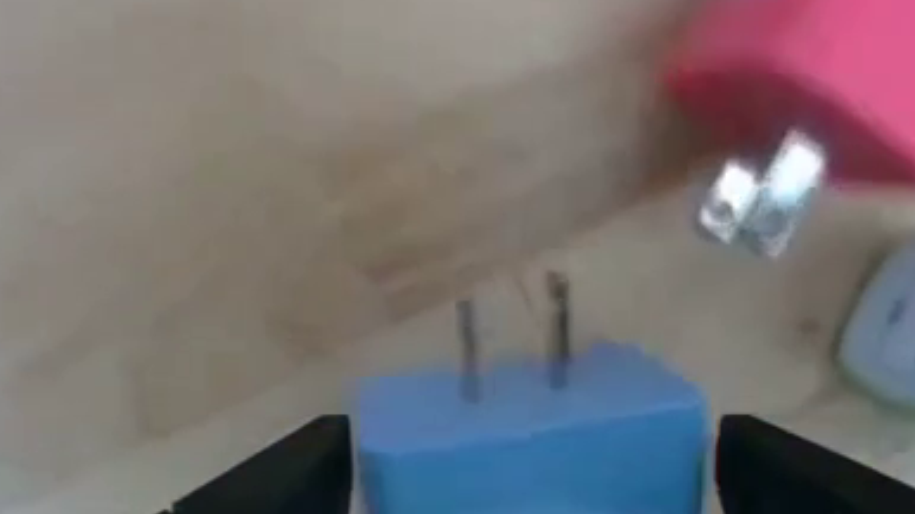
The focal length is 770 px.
Query: In the image, which direction should the pale blue plug block at x=532, y=505 be nudged to increase its distance from the red block at x=906, y=15, right or left?
Result: left
Query: Which should a helper touch first if told to work through the objects from right to left in this photo, the pale blue plug block at x=532, y=505 or the red block at x=906, y=15?
Result: the red block
Query: If the photo is rotated 90 degrees clockwise, which ends up farther right: the red block at x=906, y=15 or the pale blue plug block at x=532, y=505?
Result: the red block
Query: A curtain is raised over the photo from its bottom edge. Which of the pale blue plug block at x=532, y=505 or the red block at x=906, y=15 gets covered first?
Result: the pale blue plug block
